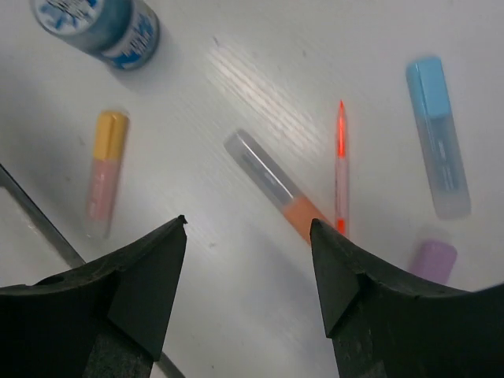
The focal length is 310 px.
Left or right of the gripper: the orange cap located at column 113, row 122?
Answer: left
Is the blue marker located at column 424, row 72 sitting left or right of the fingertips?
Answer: right
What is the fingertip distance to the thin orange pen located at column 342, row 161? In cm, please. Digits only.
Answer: 12.8
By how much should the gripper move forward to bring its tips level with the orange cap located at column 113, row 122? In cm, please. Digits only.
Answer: 13.8
